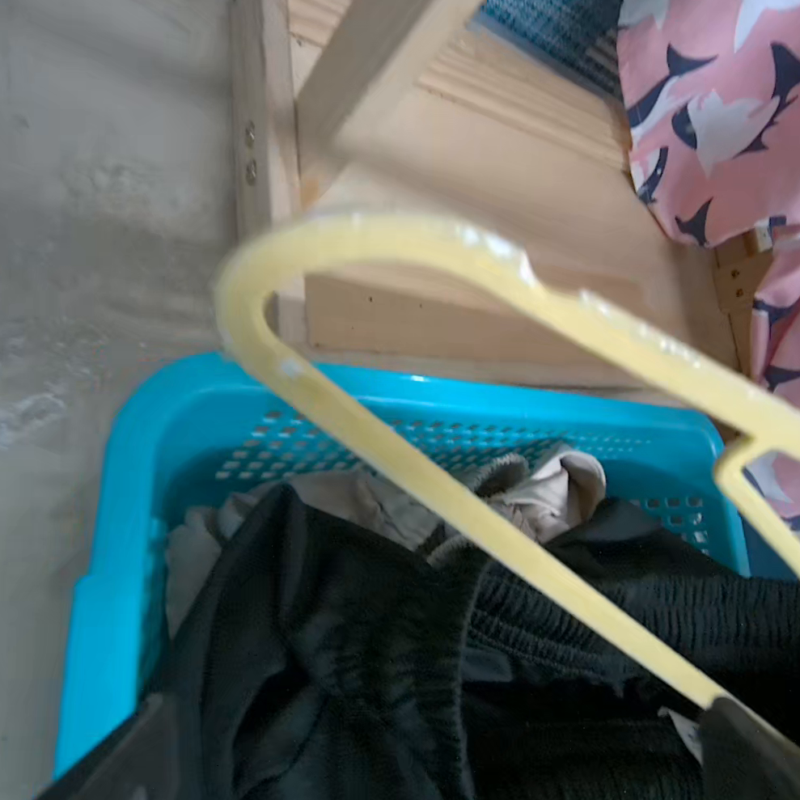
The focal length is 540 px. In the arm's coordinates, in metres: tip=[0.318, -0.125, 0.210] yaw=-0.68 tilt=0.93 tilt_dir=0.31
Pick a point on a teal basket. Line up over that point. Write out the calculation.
Teal basket: at (207, 436)
Spot straight below the gripper: (250, 609)
Gap right in the picture ≈ -0.020 m
Gap up in the picture ≈ 0.053 m
Picture right, in the arm's axes = (cos(yaw), sin(yaw)) = (cos(-0.68), sin(-0.68)) = (0.778, -0.629)
Picture up, in the arm's axes = (-sin(yaw), cos(yaw)) = (0.629, 0.778)
Move = gap right × picture right + gap up × picture up = -0.020 × (0.778, -0.629) + 0.053 × (0.629, 0.778) = (0.018, 0.054) m
Goal = tip + move = (0.318, -0.125) + (0.018, 0.054) = (0.336, -0.071) m
Length of the move = √(0.018² + 0.054²) = 0.057 m
Already lined up (within 0.02 m)? 0.057 ≥ 0.02, so no
